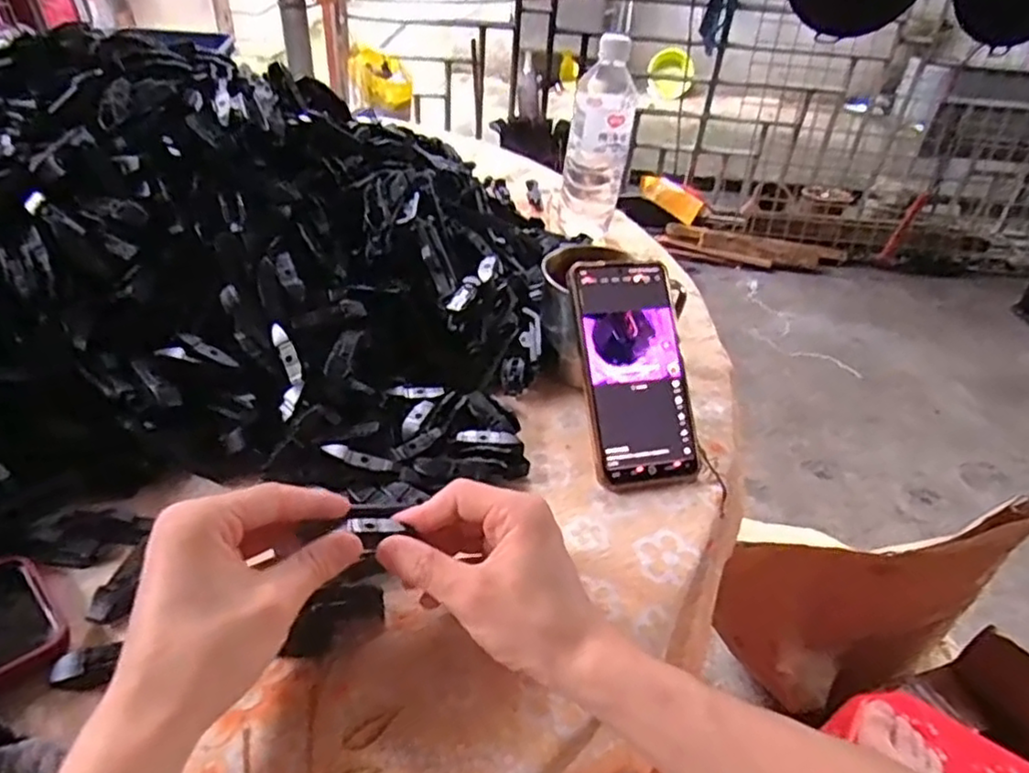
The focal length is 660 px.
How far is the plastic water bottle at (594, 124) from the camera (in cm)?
75.4
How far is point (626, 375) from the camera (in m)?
0.488
